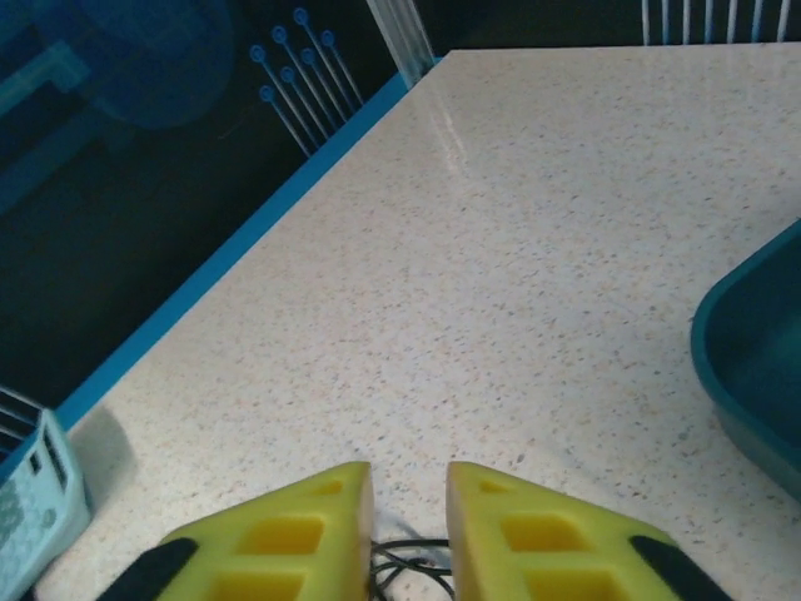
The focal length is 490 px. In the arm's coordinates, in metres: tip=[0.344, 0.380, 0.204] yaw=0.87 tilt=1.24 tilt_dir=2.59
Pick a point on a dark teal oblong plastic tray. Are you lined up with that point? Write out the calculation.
Dark teal oblong plastic tray: pixel (746, 324)
Going straight down, the gripper lands: below the image
Gap right in the image ≈ 0.118 m
Gap up in the image ≈ 0.119 m
Image right, in the arm's axes = (cos(yaw), sin(yaw)) = (cos(0.87), sin(0.87)) = (0.645, 0.764)
Image up, in the arm's axes = (-sin(yaw), cos(yaw)) = (-0.764, 0.645)
Move = gap right × image right + gap up × image up = 0.118 × (0.645, 0.764) + 0.119 × (-0.764, 0.645) = (-0.015, 0.167) m
Target = tip + move = (0.344, 0.380) + (-0.015, 0.167) = (0.329, 0.547) m
Length of the move = √((-0.015)² + 0.167²) = 0.168 m
Lined up (within 0.02 m)? 0.168 ≥ 0.02, so no
